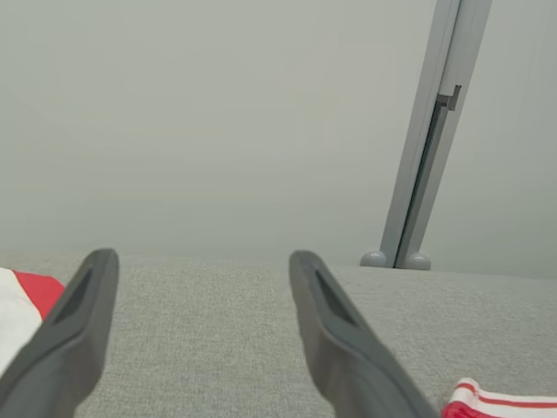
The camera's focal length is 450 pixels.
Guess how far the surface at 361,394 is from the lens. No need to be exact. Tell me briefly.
The depth is 7cm.

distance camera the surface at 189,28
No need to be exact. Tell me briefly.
It's 59cm away.

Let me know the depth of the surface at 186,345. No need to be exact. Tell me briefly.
Close to 29cm.

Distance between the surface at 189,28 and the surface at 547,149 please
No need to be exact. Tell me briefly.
Best guess: 53cm.

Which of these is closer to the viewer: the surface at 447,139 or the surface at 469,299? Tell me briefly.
The surface at 469,299 is nearer.

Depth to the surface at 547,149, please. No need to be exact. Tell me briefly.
Maybe 69cm.

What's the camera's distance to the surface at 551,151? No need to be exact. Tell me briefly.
The surface at 551,151 sits about 70cm away.

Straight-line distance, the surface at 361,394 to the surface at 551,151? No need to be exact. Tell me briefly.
About 73cm apart.

